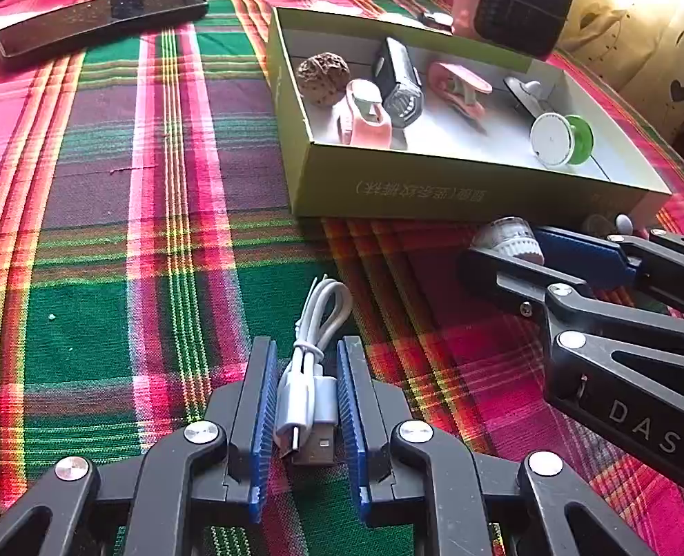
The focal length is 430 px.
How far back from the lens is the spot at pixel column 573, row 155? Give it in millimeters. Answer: It's 238 mm away.
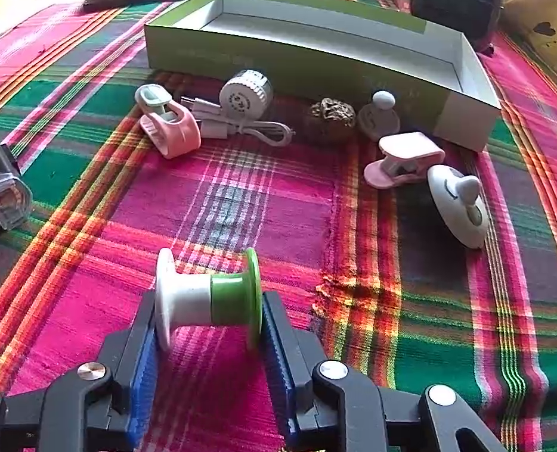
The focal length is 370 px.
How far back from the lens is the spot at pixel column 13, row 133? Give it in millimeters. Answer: It's 181 mm away.
